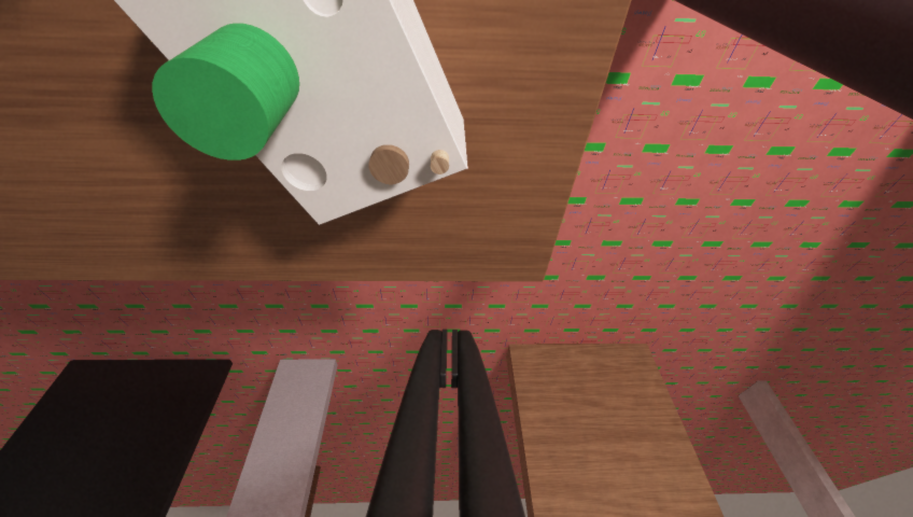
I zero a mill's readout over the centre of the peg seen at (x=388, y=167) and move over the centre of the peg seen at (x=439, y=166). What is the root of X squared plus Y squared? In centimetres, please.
3 centimetres
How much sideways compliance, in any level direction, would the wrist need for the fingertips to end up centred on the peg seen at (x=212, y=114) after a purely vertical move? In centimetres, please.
13 centimetres
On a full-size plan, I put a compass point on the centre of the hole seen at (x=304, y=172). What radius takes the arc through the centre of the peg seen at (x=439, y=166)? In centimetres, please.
9 centimetres
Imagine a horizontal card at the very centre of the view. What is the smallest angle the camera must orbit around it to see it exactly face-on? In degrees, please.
46 deg
